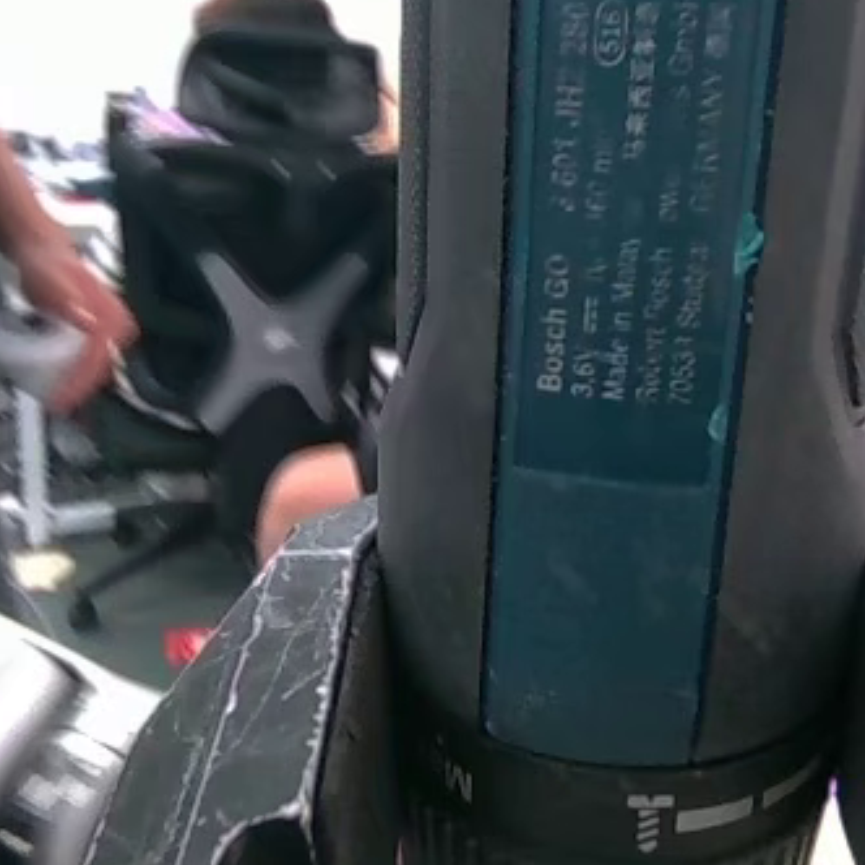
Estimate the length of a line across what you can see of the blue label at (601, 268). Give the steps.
True size ≈ 1.4 cm
Endpoints: (512, 259), (748, 283)
Size in pixels = sqrt((748 - 512)^2 + (283 - 259)^2) = 237 px
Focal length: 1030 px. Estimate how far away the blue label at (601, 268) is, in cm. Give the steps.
Distance = focal length * true size / size in pixels = 1030 * 1.4 / 237 = 6.1 cm
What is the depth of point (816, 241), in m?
0.062
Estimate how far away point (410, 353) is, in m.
0.071
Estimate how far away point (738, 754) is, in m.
0.074
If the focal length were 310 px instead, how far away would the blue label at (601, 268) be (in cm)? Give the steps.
Distance = focal length * true size / size in pixels = 310 * 1.4 / 237 = 1.8 cm
